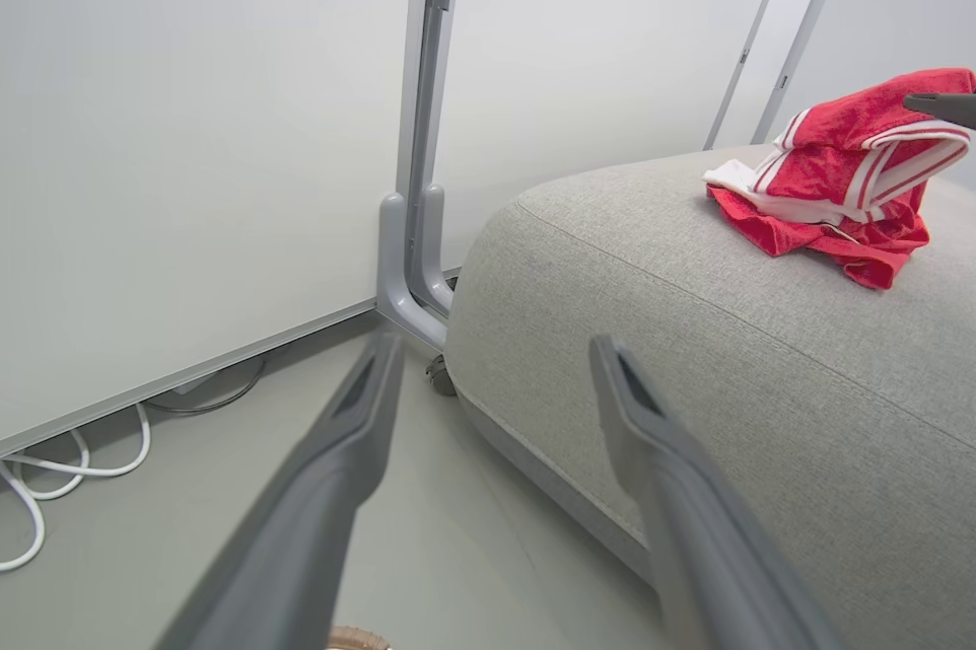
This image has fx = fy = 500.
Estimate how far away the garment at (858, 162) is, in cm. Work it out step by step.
Physical size ≈ 14.1 cm
Edge pixels: (821, 104), (914, 249)
Size in the image = √((914 - 821)² + (249 - 104)²) = 172 px
Depth = focal length × physical size / size in the image = 500 × 14.1 / 172 = 41.0 cm
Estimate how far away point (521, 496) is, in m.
0.595
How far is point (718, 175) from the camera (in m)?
0.455
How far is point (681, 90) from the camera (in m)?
1.188
